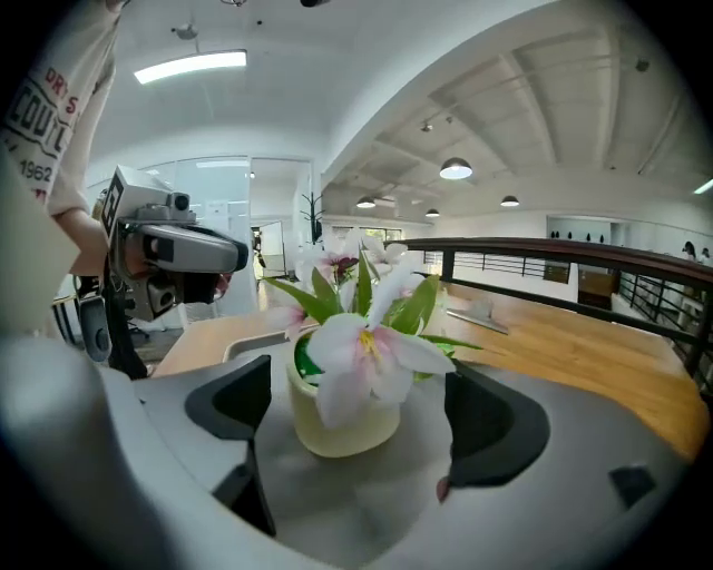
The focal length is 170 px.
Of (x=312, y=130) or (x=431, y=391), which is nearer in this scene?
(x=431, y=391)

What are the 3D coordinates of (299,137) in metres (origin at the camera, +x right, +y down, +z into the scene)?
(-0.911, -2.252, 2.064)

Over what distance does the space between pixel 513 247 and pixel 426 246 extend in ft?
1.632

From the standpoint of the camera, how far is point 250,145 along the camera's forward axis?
5.921ft

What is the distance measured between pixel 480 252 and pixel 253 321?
0.954m

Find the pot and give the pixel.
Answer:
[348, 442]

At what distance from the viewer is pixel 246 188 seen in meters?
2.048

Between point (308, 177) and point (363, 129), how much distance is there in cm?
129.9

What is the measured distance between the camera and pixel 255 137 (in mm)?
1807

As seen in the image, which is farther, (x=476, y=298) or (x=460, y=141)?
(x=460, y=141)

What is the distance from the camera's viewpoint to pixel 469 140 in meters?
2.749

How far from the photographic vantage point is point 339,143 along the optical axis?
5.838 ft

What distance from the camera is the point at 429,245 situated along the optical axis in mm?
959

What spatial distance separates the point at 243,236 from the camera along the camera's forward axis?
2169 millimetres

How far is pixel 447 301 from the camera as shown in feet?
1.708

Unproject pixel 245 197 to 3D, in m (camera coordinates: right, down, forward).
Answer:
(-1.658, -1.254, 2.072)

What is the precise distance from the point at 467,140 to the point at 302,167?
370.6 centimetres

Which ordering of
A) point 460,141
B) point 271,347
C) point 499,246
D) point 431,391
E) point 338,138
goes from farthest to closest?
point 460,141
point 338,138
point 499,246
point 271,347
point 431,391
